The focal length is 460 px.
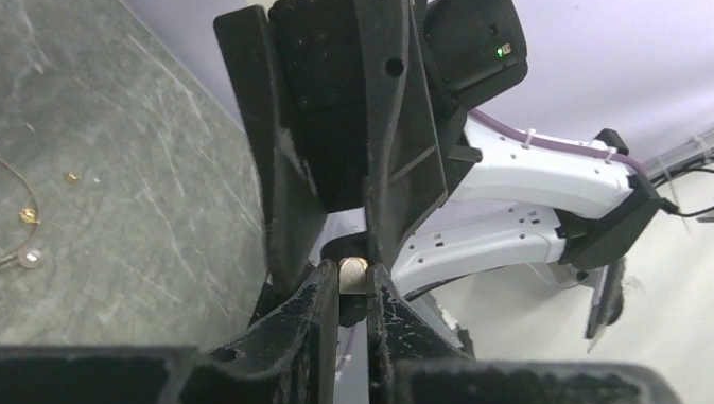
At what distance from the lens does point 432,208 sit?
191 mm

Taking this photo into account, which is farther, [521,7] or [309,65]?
[521,7]

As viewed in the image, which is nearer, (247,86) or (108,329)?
(247,86)

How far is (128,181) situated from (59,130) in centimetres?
7.4

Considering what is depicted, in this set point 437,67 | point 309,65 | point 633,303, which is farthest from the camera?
point 633,303

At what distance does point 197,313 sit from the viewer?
45.8 centimetres

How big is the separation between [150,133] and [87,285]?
0.21m

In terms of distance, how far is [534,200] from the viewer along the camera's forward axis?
40.1 centimetres

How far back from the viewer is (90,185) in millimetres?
432

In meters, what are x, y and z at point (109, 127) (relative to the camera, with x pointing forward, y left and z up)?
(0.485, 0.256, 0.077)

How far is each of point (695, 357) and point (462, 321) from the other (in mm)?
625

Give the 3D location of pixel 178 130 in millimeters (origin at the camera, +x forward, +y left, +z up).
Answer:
(571, 218, 87)

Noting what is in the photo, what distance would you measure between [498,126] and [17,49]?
0.45 m

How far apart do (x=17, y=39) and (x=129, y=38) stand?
15.0 centimetres

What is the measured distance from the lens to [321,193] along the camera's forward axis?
22.5 centimetres

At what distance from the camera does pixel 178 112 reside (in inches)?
23.15

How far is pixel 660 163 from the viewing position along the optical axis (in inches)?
27.39

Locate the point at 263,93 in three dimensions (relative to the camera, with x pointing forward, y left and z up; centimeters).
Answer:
(18.6, 3.7, 4.3)

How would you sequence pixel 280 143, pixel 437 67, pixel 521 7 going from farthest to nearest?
pixel 521 7, pixel 437 67, pixel 280 143

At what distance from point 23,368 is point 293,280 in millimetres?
137

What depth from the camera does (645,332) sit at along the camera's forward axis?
1.11 meters

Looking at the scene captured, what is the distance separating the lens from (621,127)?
0.69 m

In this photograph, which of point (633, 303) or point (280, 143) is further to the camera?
point (633, 303)
